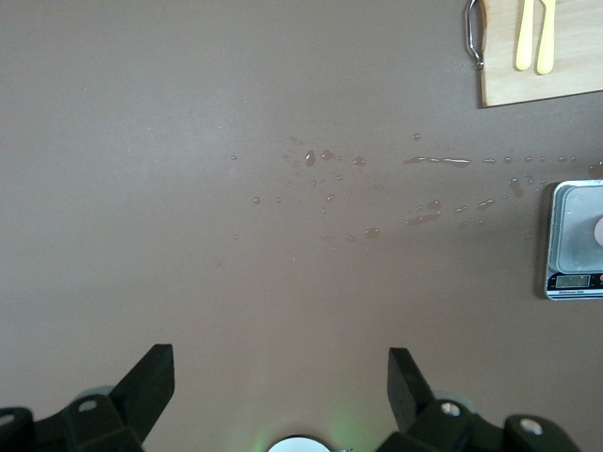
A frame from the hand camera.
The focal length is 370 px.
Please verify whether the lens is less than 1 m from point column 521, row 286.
yes
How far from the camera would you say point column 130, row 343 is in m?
0.686
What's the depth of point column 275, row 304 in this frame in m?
0.660
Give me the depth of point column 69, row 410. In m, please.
0.104
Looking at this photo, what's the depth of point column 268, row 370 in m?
0.688
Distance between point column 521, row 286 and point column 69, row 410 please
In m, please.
0.699
